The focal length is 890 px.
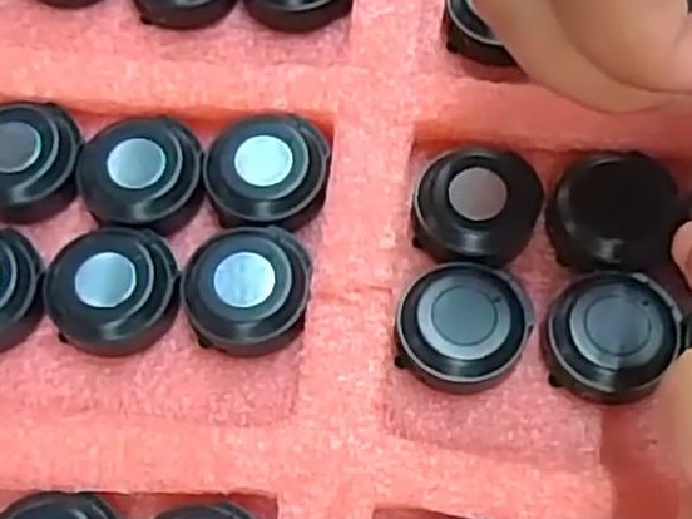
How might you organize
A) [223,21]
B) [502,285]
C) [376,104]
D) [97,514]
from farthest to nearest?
[223,21] > [376,104] > [502,285] > [97,514]

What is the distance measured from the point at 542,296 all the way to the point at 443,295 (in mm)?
28

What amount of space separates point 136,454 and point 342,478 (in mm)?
45

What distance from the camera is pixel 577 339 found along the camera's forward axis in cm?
19.8

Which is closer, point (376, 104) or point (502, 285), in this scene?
point (502, 285)

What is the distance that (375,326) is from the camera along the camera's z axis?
0.654ft

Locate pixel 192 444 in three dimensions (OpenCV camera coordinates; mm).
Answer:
(-33, 40, 187)

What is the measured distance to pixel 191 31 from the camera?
0.25 meters

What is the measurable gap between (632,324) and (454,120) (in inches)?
2.66

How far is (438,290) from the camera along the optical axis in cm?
20.2

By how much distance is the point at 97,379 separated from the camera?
206 millimetres

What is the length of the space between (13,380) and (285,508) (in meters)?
0.07

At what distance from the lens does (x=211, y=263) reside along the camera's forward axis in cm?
20.8

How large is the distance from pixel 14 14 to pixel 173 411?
12.5cm

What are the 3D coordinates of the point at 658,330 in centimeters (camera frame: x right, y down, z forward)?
(7.0, 1.6, 19.7)

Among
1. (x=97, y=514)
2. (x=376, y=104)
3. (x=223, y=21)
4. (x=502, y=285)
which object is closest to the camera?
(x=97, y=514)

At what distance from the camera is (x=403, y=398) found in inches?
7.98

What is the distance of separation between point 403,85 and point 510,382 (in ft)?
0.26

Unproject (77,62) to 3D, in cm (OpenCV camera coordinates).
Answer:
(-6.8, -4.9, 23.4)

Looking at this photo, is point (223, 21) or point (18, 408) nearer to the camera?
point (18, 408)

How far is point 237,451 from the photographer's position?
186 mm

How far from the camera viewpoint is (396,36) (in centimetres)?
23.7

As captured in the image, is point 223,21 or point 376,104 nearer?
point 376,104
